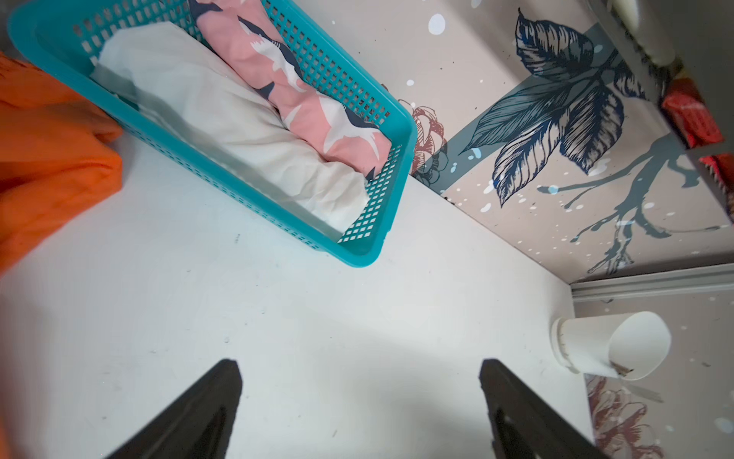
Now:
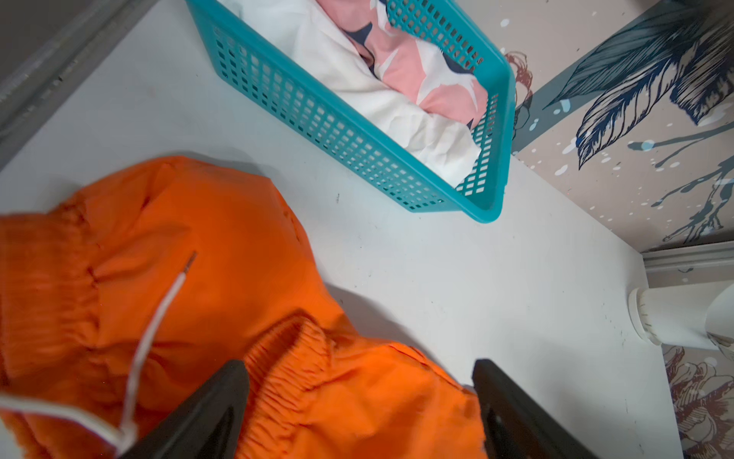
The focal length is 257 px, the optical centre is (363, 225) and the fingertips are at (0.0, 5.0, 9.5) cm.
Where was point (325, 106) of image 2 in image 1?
[194, 166]
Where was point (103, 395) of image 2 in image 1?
out of view
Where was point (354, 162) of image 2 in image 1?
[248, 207]
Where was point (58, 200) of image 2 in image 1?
out of view
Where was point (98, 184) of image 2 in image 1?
out of view
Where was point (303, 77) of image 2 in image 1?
[169, 141]
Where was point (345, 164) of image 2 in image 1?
[246, 206]
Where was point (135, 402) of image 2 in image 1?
out of view
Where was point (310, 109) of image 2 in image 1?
[186, 165]
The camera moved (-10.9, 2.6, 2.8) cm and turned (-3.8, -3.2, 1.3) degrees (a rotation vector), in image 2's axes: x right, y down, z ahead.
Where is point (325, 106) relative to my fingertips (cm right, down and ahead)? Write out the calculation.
Match in image 1: (194, 166)
Lens distortion: small
Corrected for the turn = (194, 166) rotated by (3.8, 3.2, -1.3) degrees = (210, 154)
Parallax in x = 210 - 325 = -115 px
Pixels from centre = 210 - 363 = -153 px
Depth = (focal length · move right - pixels from centre · move ahead) / parallax = (257 · (-10.9) - (-153) · 2.8) / (-115) = (-2801.3 - (-428.4)) / (-115) = -2372.9 / (-115) = 20.6 cm
Right of the camera ≈ -3.0 cm
Down from the camera ≈ -8.9 cm
From the fingertips = (right, down, depth) - fingertips = (-3.0, -8.9, 20.6) - (0.0, 5.0, 9.5) = (-3.0, -13.9, 11.1) cm
If I closed now, would that point be between the fingertips? no
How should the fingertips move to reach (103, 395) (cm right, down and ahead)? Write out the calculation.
Match in image 1: out of view, so can't triangulate
Depth ≈ 16.3 cm
Right of the camera ≈ -16.5 cm
Down from the camera ≈ 10.1 cm
From the fingertips = (right, down, depth) - fingertips = (-16.5, 10.1, 16.3) - (0.0, 5.0, 9.5) = (-16.5, 5.1, 6.8) cm
If I closed now, would that point be between the fingertips? no
